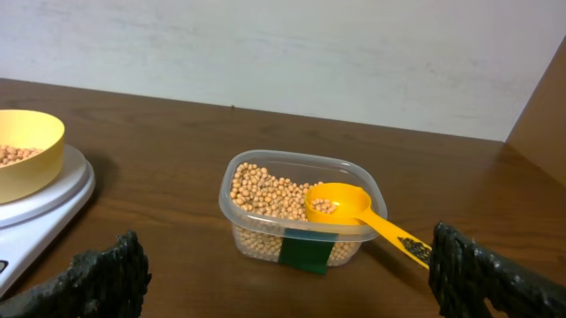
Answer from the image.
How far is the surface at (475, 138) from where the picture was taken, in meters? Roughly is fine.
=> 0.64 m.
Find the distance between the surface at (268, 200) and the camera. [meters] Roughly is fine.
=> 0.29 m.
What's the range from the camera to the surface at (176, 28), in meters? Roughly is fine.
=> 0.52 m.
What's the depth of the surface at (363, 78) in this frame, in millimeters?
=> 576 mm.
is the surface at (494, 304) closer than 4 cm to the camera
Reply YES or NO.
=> NO.
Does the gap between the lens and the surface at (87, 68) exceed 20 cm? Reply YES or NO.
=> YES.
